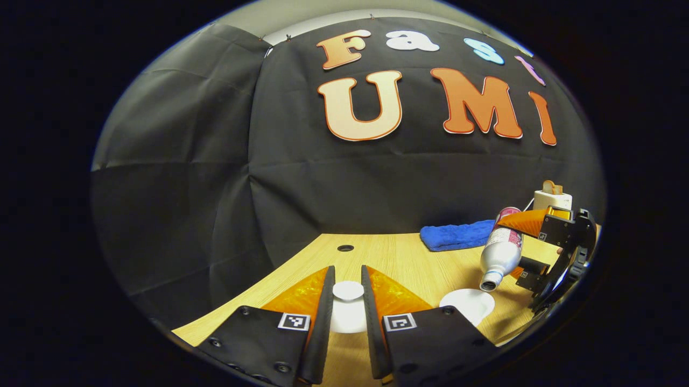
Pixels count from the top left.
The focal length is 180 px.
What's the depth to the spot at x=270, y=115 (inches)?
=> 24.4 inches
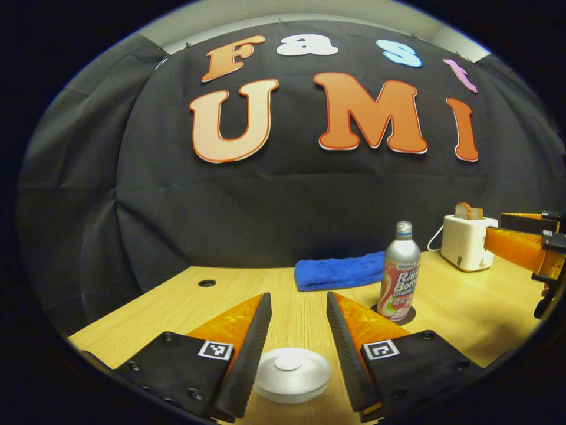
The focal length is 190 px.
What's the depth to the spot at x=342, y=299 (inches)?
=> 4.8 inches
